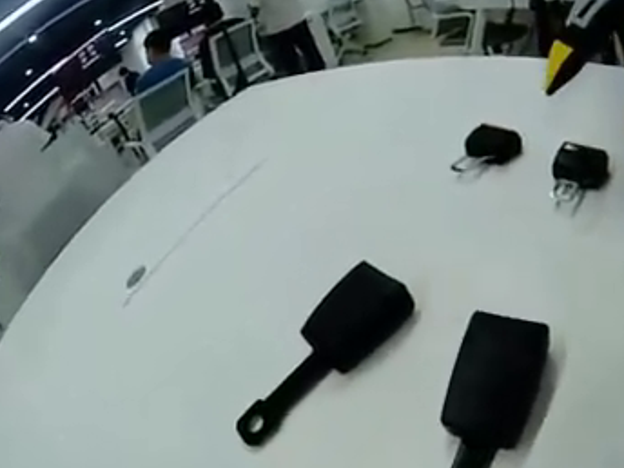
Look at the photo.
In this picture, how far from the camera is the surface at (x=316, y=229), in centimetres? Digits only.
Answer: 38.4
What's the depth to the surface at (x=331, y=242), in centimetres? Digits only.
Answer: 35.8
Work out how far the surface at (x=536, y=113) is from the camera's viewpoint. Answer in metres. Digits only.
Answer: 0.404
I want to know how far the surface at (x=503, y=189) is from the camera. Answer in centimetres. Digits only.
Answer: 31.9
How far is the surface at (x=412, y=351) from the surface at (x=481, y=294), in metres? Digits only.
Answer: 0.064
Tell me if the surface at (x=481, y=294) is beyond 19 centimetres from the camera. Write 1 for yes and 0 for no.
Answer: 1
